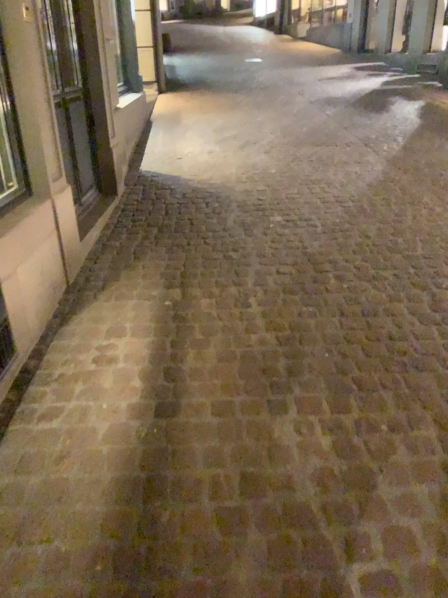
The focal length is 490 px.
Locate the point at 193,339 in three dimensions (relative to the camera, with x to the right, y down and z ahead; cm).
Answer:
(-13, 20, 219)

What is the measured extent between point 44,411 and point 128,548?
657 millimetres

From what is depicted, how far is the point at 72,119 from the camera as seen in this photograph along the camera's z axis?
3.21 metres

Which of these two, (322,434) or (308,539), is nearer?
(308,539)

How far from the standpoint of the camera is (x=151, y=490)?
4.91ft

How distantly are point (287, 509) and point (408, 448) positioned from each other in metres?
0.49

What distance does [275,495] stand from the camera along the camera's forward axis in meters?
1.48

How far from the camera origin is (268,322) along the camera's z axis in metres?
2.29

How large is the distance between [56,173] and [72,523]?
1.65 metres

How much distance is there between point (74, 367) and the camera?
2021mm

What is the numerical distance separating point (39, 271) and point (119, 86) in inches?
101

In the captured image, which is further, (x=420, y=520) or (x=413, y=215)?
(x=413, y=215)

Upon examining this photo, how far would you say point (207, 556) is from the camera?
1.32m

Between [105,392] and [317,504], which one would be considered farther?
[105,392]

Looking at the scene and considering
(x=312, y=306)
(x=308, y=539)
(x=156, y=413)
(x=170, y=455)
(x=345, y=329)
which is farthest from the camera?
(x=312, y=306)

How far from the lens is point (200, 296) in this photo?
8.20 feet

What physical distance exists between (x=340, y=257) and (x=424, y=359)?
0.99 metres

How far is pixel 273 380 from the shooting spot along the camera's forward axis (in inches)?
76.1

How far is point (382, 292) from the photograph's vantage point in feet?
8.23

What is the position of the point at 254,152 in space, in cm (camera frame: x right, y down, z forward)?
(31, -138, 485)

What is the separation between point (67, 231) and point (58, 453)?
1.24 meters

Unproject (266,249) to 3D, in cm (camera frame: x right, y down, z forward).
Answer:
(26, -26, 298)

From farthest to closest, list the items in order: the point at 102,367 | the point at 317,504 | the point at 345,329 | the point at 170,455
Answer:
the point at 345,329 > the point at 102,367 > the point at 170,455 > the point at 317,504
